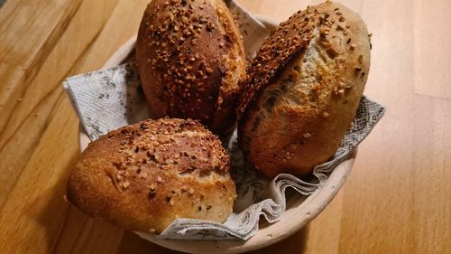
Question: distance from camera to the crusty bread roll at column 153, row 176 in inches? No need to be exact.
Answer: Roughly 19 inches from the viewpoint.

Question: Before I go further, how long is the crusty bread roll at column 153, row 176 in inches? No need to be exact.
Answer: Roughly 4 inches at its longest.

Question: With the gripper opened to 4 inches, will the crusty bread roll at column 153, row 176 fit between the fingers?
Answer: yes

